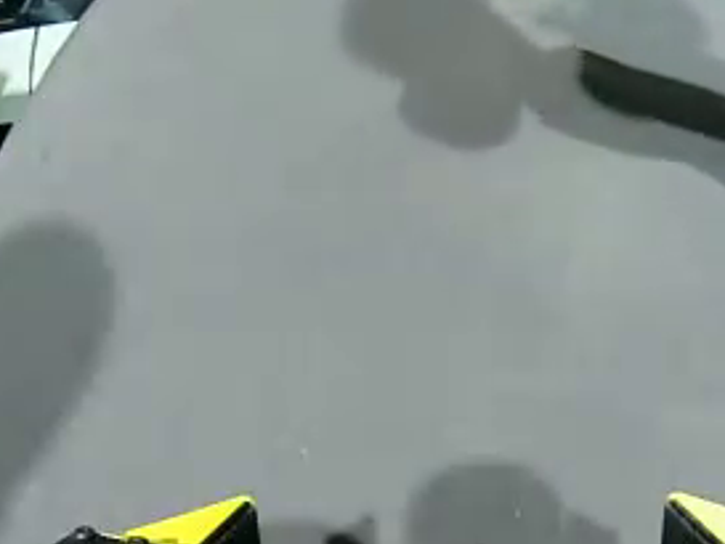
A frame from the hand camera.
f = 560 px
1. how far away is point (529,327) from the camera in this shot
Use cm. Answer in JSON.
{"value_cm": 26.9}
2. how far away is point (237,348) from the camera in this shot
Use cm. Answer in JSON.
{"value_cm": 27.0}
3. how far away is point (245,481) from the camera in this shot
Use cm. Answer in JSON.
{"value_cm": 24.0}
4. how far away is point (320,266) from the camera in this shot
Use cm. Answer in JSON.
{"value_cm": 28.9}
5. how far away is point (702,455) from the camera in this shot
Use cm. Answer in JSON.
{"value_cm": 23.2}
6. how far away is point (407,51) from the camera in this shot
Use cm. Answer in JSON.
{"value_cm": 36.6}
